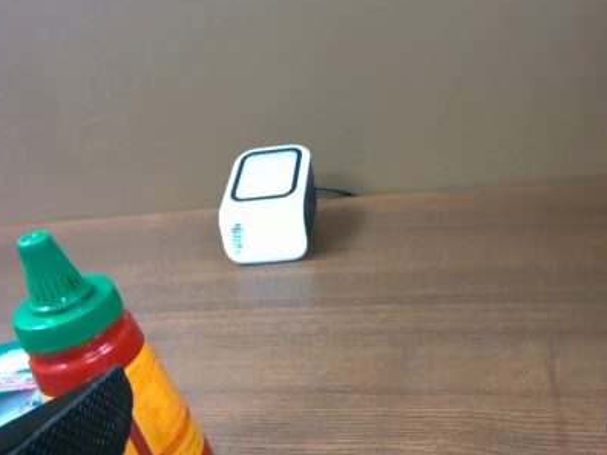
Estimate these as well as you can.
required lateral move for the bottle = left
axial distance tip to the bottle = 9.7 cm
